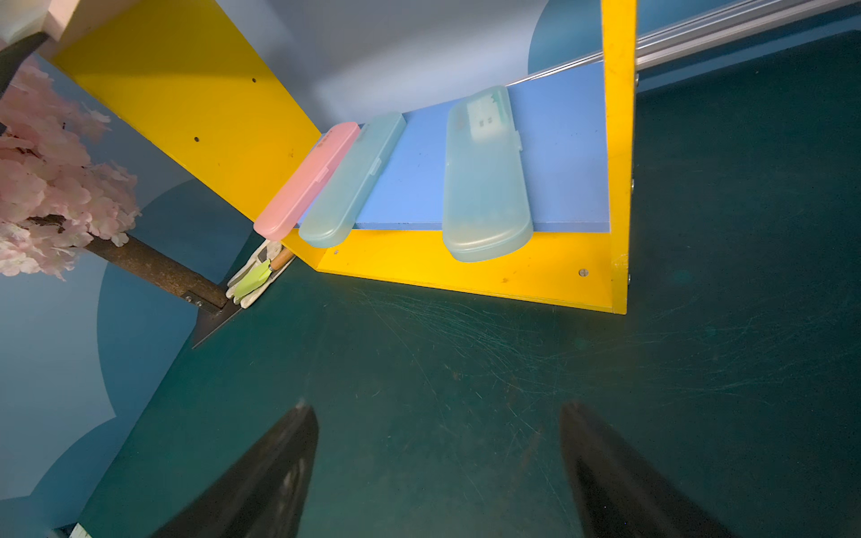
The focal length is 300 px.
Query: If the robot turns its camera a little to the right, does the counter pink case @ (288, 206) move toward the middle of the view? Format: JSON
Result: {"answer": "no"}
Query: If every pixel's x were replaced by width minus x, which side would the counter pink case @ (288, 206) land on, right or left? Format: JSON
Result: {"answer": "right"}
